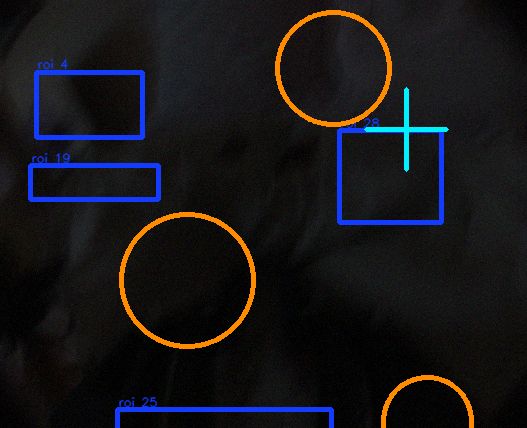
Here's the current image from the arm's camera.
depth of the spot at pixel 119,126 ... 66 cm.
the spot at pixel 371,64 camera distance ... 25 cm.
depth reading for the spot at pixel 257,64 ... 30 cm.
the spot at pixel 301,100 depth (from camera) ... 35 cm.
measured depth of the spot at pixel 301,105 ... 35 cm.
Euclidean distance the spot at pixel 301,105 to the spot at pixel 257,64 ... 12 cm.
